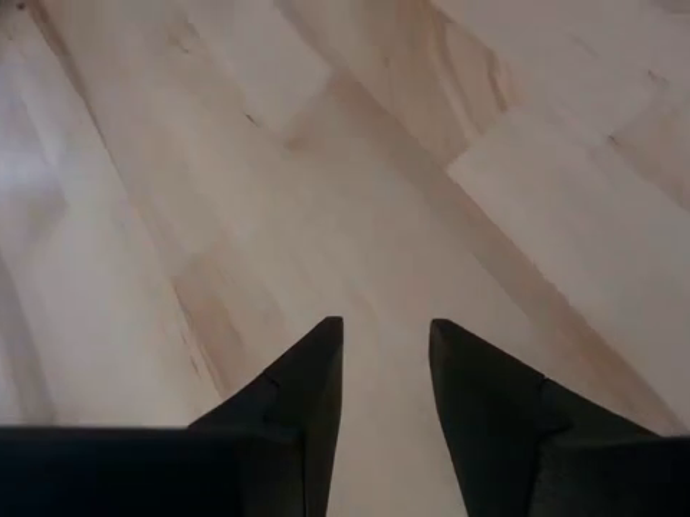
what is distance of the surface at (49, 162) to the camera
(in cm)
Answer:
roughly 32.2 cm
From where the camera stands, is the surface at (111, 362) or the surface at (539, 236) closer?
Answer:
the surface at (539, 236)
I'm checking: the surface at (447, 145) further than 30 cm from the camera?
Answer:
no
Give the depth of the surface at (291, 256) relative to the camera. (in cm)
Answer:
roughly 21.5 cm
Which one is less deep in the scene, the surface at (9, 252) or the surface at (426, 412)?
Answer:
the surface at (426, 412)
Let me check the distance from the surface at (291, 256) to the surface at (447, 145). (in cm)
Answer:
roughly 8.4 cm
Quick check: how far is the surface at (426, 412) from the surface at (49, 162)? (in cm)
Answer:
roughly 30.4 cm
